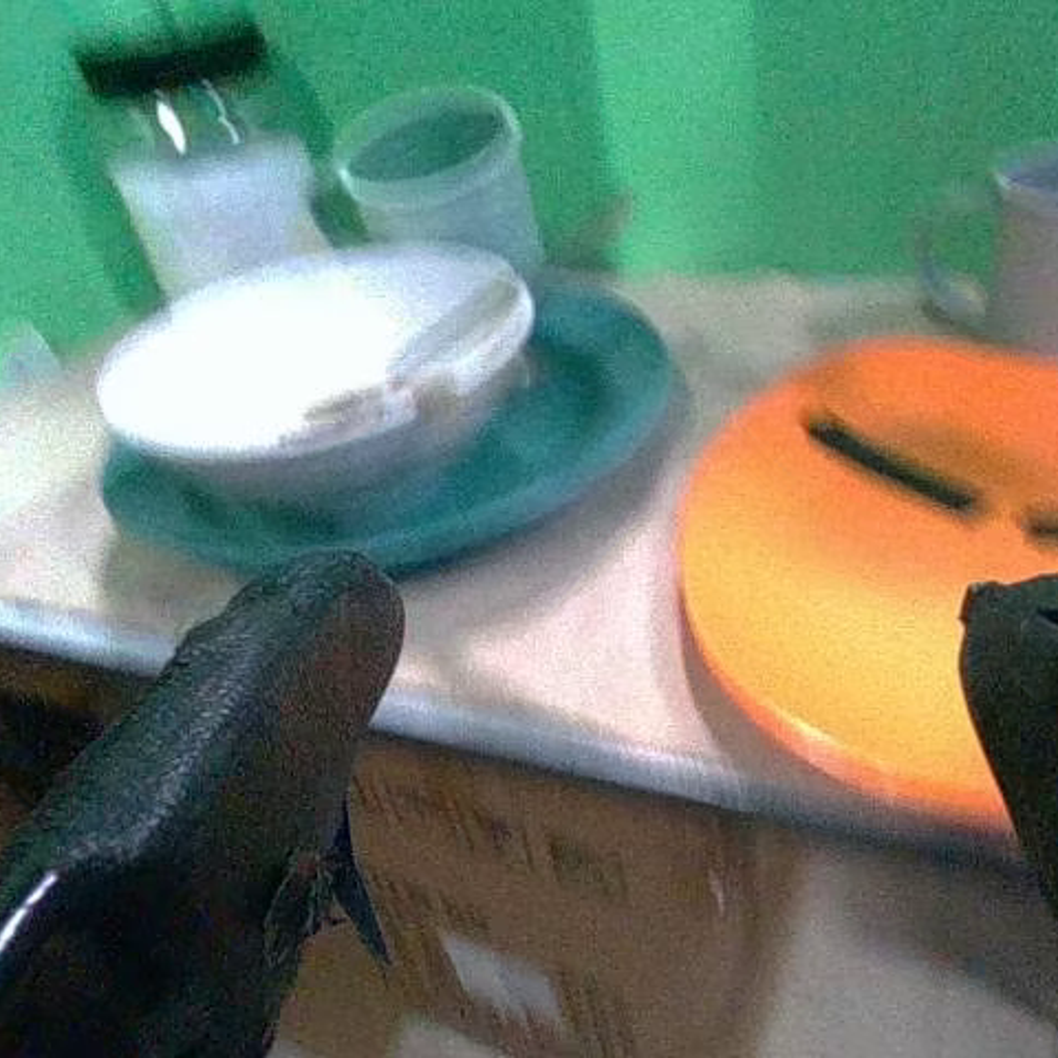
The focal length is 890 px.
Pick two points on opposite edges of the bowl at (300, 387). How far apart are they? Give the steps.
True span ≈ 14.0 cm
Edges: (125, 443), (532, 313)
Span in pixels = √((532 - 125)² + (443 - 313)²) = 427 px
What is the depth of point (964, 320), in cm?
39.6
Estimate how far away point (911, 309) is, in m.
0.418
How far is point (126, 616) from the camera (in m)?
0.314
